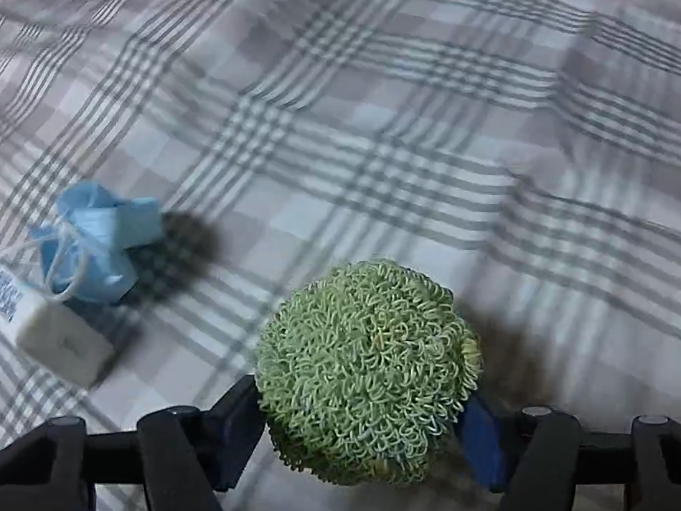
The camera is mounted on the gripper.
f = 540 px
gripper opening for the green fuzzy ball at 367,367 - 0.05 metres.
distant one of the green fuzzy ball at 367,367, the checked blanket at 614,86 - The checked blanket.
